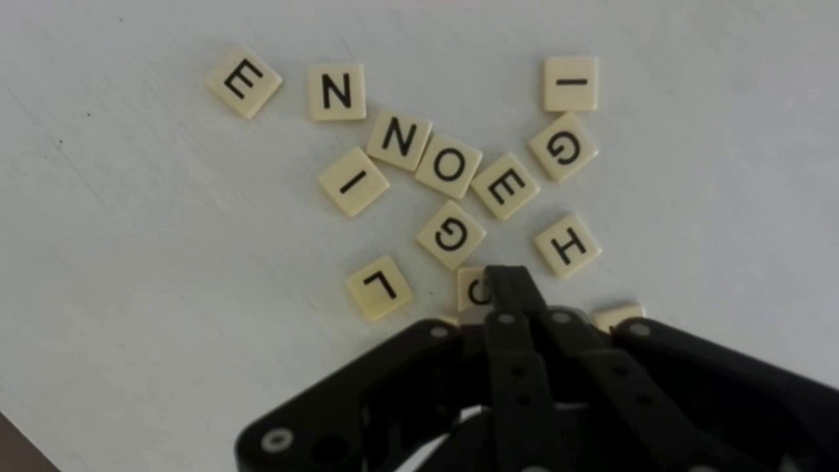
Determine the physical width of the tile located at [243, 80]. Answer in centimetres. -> Probably around 1.9 centimetres.
